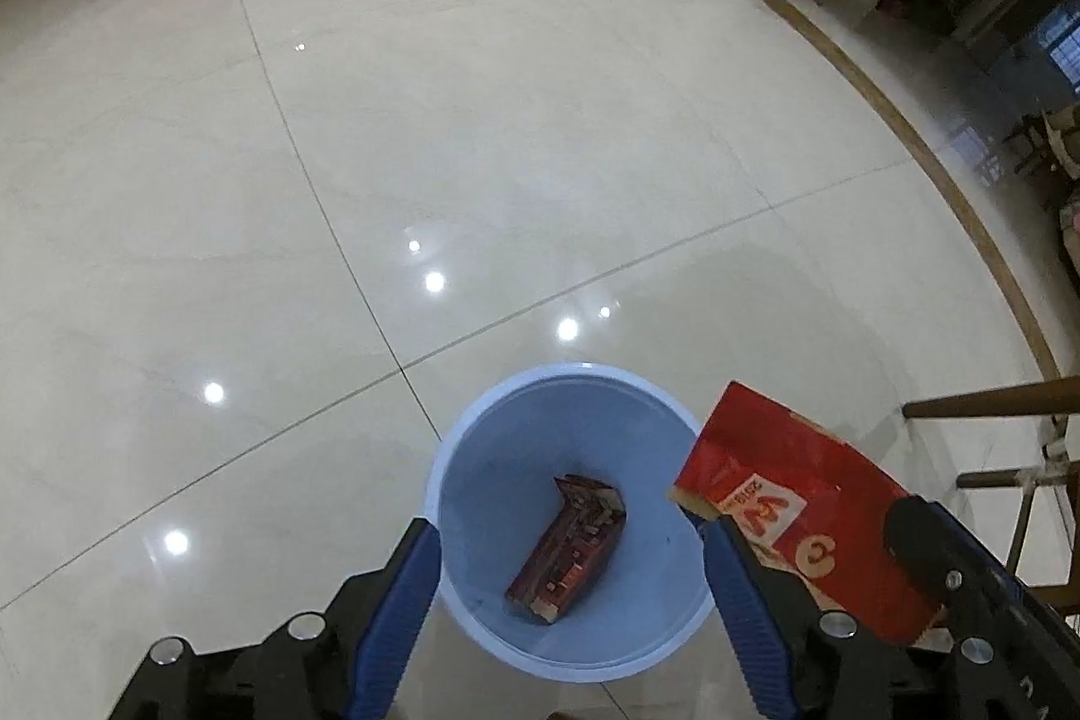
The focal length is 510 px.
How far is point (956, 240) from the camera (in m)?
1.27
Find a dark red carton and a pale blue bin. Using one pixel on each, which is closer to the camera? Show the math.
Dark red carton: pixel (567, 550), depth ~ 51.9 cm
Pale blue bin: pixel (479, 630), depth ~ 30.5 cm
Depths: 30.5 < 51.9
Answer: pale blue bin
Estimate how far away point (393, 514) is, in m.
0.56
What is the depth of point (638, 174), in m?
0.86
